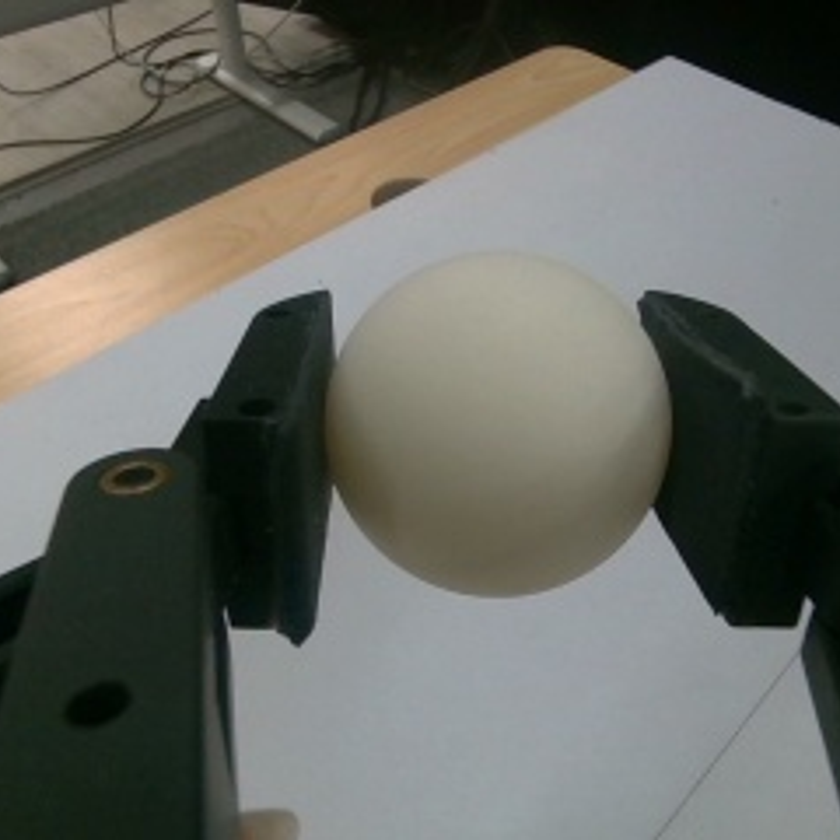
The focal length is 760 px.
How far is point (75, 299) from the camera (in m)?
0.419
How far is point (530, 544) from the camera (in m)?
0.093
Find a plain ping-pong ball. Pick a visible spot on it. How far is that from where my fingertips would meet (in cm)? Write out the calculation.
Where the fingertips would meet: pixel (470, 387), depth ~ 10.8 cm
Plain ping-pong ball: pixel (495, 425), depth ~ 9.1 cm
Ahead = object depth - fingertip depth = 9.1 - 10.8 = -1.7 cm
Right of the fingertips ~ 0.2 cm
Down from the fingertips ~ 0.5 cm
Total distance = sqrt(ahead**2 + right**2 + down**2) = sqrt((-1.7)**2 + 0.2**2 + 0.5**2) = 1.8 cm
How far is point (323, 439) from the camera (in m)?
0.101
